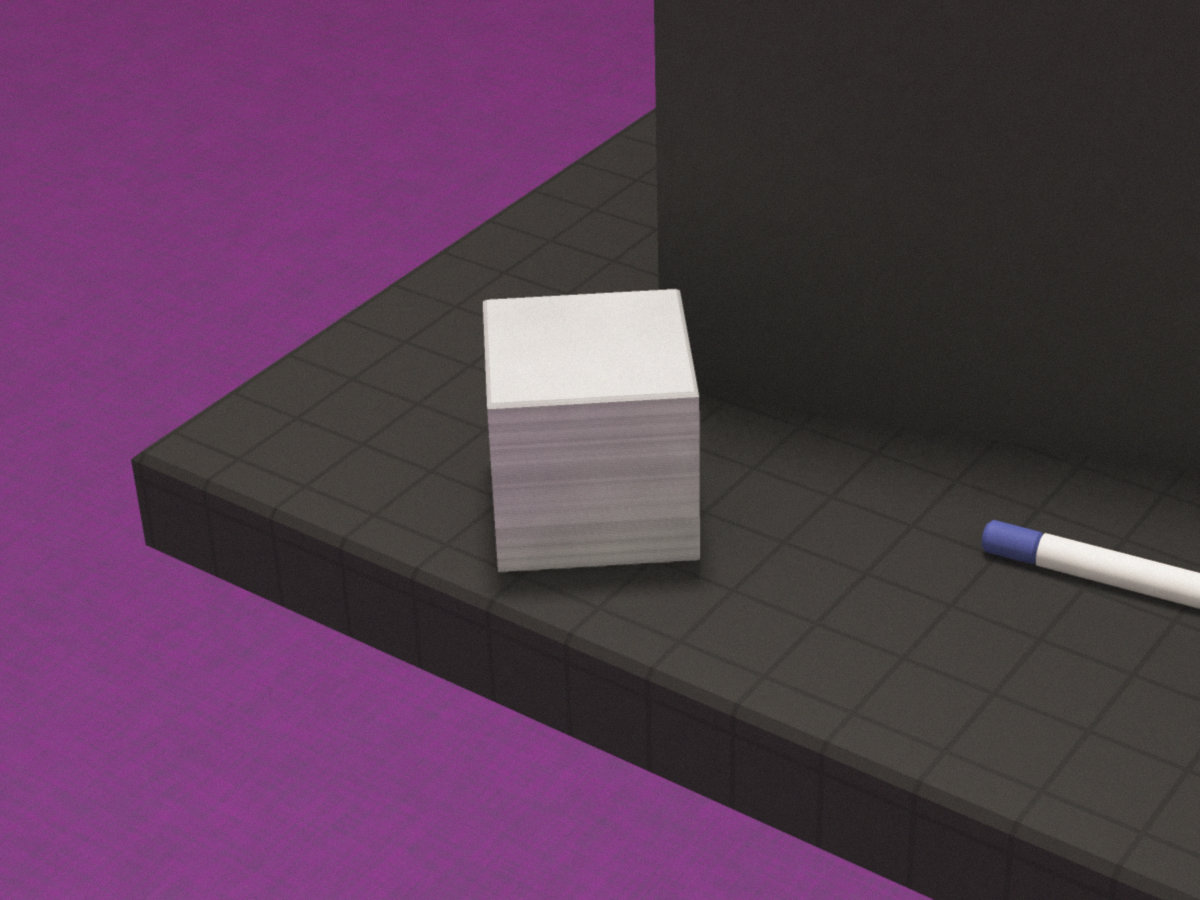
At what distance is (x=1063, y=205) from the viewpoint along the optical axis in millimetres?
518

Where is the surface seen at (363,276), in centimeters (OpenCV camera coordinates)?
(-21.5, -15.7, 209.8)

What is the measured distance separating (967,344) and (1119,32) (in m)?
0.087

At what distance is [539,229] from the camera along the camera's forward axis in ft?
2.136

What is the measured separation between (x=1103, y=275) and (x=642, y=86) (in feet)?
6.296

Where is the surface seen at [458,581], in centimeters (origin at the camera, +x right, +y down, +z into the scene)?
(-3.2, 2.9, 51.7)

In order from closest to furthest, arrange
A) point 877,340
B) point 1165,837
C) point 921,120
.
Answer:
point 1165,837 → point 921,120 → point 877,340

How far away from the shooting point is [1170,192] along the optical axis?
0.508 metres

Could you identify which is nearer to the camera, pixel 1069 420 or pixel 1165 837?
pixel 1165 837

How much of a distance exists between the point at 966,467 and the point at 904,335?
0.035 m

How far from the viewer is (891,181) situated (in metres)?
0.528

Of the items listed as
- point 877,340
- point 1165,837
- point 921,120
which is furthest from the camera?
point 877,340

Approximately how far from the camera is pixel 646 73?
7.997ft

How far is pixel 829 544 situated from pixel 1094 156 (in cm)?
10.4

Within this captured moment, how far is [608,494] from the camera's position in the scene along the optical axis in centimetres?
50.8

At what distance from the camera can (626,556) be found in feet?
1.699

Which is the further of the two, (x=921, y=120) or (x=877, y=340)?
(x=877, y=340)

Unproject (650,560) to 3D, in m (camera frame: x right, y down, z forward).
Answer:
(0.011, 0.025, 0.519)

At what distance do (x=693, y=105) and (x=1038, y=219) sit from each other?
8.3 centimetres

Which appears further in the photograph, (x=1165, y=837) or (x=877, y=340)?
(x=877, y=340)

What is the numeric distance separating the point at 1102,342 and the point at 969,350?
0.103 ft

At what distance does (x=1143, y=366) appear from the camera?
53.3cm

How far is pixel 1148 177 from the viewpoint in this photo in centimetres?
50.7
